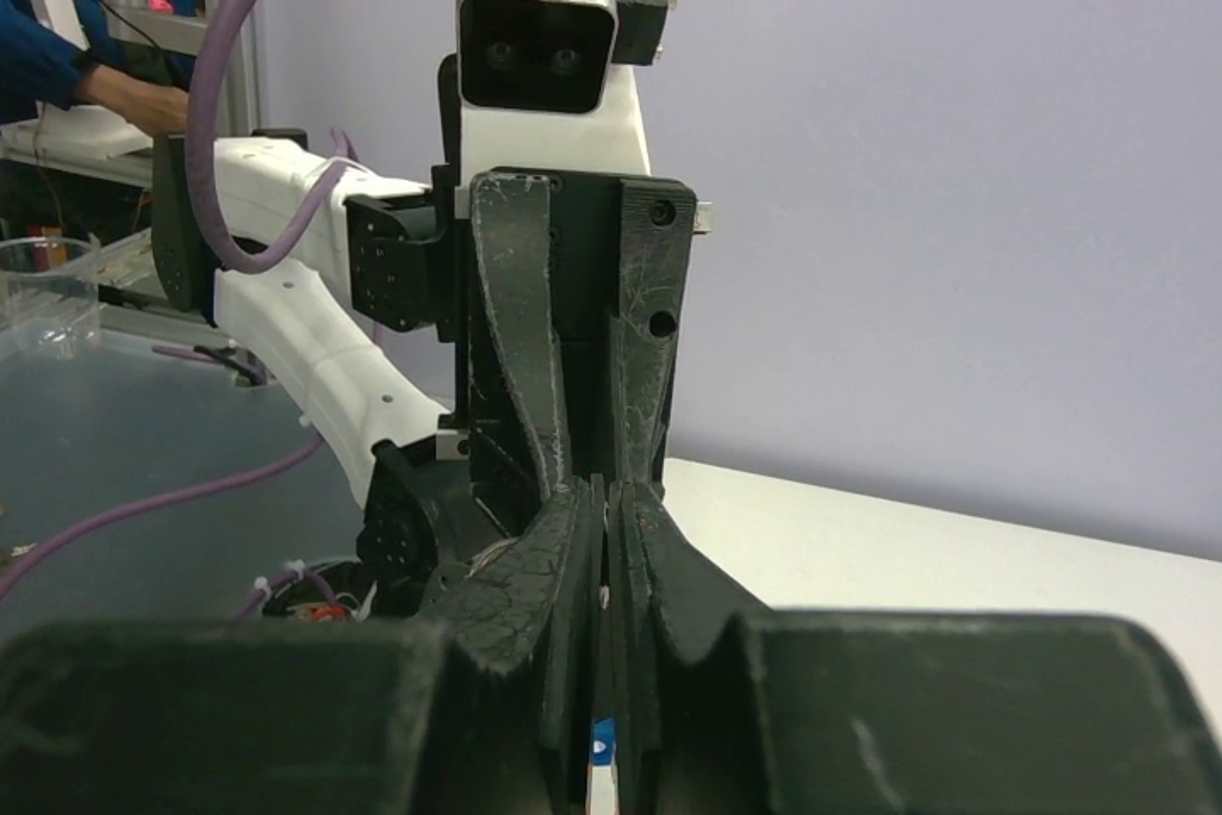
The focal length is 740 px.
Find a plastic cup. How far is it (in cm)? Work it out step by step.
Pixel: (48, 267)
Endpoints: (42, 238), (42, 355)
Span in the image = 355 - 238 = 117 px
Real span ≈ 10.9 cm
Distance from the camera = focal length · real span / span in the image = 740 · 10.9 / 117 = 68.9 cm
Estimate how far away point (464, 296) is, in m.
0.224
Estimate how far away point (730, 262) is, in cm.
65.1
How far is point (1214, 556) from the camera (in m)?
0.755
